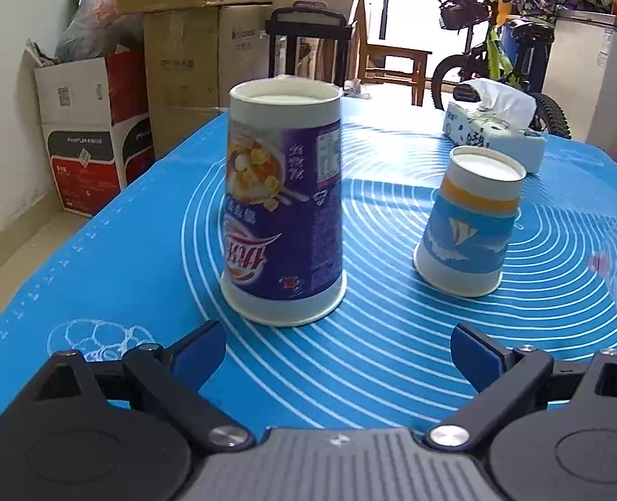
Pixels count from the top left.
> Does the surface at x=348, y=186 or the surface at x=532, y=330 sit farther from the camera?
The surface at x=348, y=186
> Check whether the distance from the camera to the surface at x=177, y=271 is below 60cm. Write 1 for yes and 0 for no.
1
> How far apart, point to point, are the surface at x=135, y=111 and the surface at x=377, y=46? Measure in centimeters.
Approx. 135.4cm
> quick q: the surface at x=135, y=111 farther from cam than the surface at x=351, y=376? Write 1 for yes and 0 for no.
1
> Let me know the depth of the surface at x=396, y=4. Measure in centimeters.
Approx. 253.1cm
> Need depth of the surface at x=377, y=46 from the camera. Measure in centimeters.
Approx. 174.3cm
